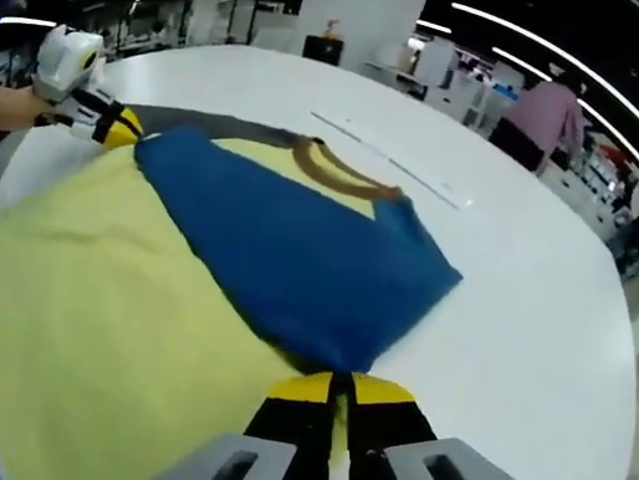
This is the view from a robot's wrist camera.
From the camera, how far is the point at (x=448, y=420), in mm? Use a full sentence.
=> Seen from the camera, the point at (x=448, y=420) lies at a depth of 111 millimeters.
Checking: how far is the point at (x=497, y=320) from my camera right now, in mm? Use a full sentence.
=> The depth of the point at (x=497, y=320) is 171 millimeters.
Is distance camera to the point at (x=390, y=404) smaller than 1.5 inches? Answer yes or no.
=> no
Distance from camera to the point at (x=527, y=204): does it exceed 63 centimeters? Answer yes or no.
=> no
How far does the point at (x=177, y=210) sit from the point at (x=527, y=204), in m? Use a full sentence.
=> The vector from the point at (x=527, y=204) to the point at (x=177, y=210) has a length of 0.544 meters.
